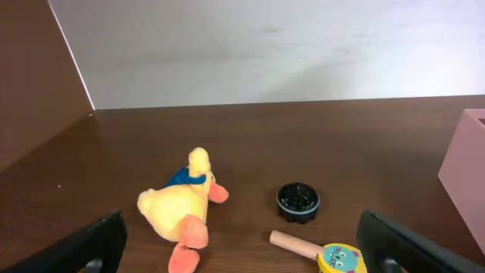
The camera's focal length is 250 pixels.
### Told to pick the object farther right in the photo, which should the robot choose: the yellow plush duck seen at (x=172, y=207) or the wooden handle seen at (x=300, y=246)?
the wooden handle

### In a left-right flipped copy of this image, is the yellow plush duck seen at (x=172, y=207) to the left or right of the gripper?
right

